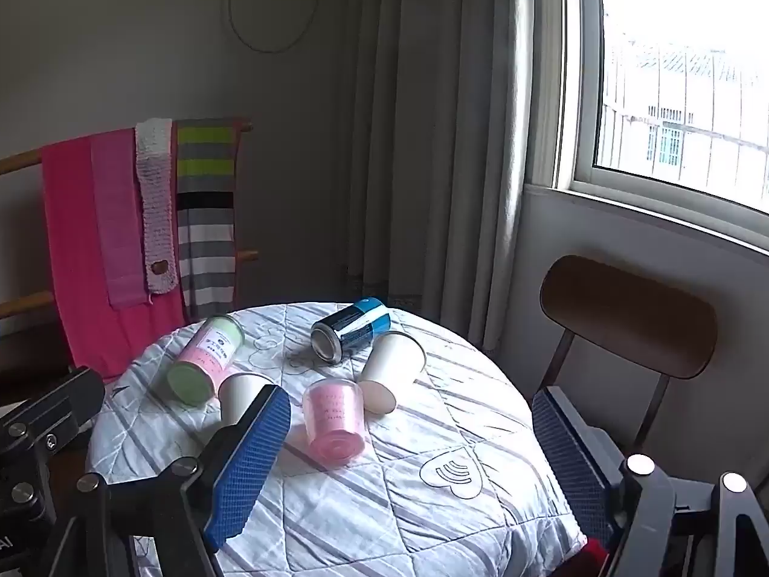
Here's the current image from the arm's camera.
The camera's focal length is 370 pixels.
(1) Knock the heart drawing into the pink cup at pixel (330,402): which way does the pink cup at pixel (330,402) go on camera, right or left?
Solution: left
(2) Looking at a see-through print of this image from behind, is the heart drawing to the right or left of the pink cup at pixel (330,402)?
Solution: left
